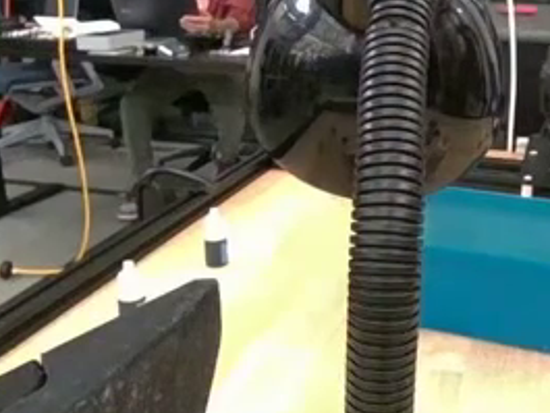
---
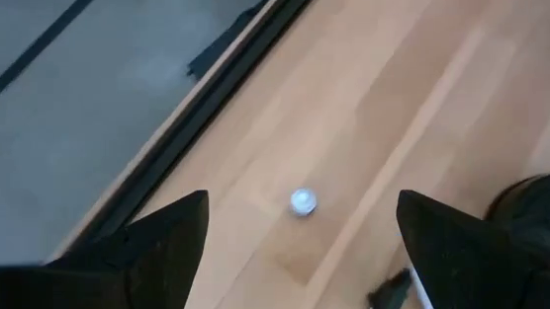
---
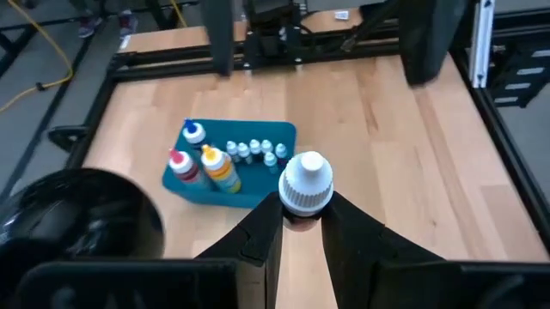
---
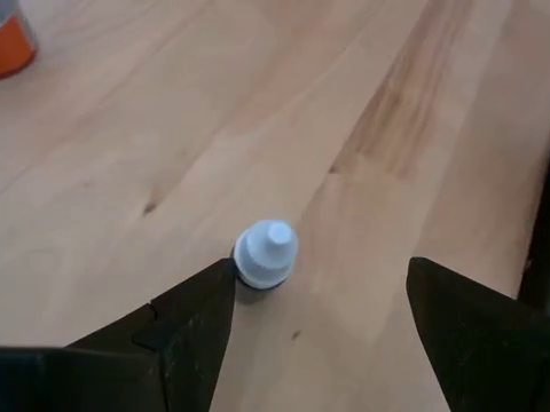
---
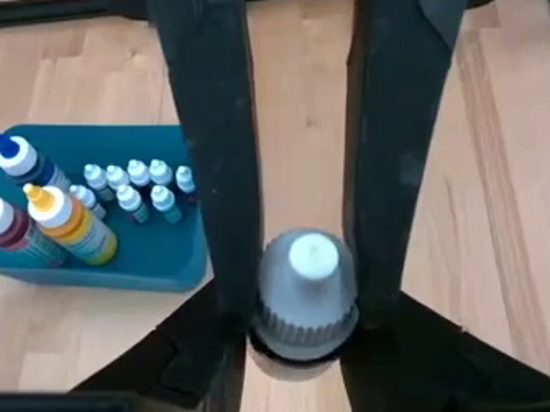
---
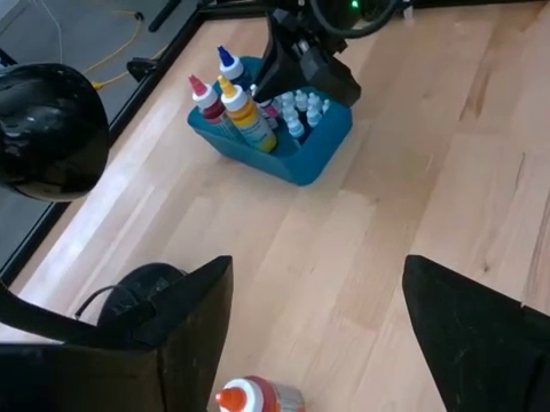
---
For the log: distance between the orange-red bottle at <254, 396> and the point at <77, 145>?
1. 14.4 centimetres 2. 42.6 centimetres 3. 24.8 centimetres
3.

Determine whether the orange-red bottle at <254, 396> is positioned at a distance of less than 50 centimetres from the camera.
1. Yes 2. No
1.

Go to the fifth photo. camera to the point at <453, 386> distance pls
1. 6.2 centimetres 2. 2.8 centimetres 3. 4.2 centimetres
1.

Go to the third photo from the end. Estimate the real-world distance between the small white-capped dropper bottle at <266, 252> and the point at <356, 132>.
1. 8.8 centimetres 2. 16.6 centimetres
1.

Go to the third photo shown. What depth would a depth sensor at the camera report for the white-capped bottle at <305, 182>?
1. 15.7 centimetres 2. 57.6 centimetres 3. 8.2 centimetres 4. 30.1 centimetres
3.

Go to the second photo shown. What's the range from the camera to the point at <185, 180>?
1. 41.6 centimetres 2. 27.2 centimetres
2.

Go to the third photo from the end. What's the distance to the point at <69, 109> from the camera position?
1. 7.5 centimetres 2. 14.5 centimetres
2.

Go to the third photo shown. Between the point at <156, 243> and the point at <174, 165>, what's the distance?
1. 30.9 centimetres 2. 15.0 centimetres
2.

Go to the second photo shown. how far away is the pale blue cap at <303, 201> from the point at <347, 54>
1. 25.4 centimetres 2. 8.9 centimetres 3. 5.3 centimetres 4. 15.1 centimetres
4.

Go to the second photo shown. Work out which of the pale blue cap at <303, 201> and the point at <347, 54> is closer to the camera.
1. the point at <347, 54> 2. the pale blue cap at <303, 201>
2.

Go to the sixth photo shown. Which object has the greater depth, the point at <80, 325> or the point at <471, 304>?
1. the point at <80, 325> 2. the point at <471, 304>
1.

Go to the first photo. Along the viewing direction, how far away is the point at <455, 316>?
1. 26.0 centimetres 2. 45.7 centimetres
2.

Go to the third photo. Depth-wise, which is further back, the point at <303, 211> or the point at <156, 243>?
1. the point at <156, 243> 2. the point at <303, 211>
1.

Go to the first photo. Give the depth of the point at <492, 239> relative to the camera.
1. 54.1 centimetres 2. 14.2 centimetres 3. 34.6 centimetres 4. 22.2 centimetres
1.

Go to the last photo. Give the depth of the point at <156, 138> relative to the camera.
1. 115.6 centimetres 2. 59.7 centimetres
2.

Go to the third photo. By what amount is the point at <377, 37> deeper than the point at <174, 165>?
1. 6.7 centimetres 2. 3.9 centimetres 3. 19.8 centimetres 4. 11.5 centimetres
3.

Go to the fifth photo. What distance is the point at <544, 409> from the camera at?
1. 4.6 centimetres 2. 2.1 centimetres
1.

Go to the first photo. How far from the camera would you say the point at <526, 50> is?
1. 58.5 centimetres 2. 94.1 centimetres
2.

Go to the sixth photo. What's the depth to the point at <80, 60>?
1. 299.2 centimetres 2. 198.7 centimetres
1.

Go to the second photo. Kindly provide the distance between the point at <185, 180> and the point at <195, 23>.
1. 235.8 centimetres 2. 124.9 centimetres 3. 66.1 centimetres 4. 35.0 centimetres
2.

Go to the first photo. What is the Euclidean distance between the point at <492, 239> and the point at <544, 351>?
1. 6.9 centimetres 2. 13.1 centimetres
2.

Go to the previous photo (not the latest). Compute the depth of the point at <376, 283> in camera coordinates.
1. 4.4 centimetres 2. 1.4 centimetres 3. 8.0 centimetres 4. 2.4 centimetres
3.

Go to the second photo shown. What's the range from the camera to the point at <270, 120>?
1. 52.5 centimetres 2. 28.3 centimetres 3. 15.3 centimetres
2.

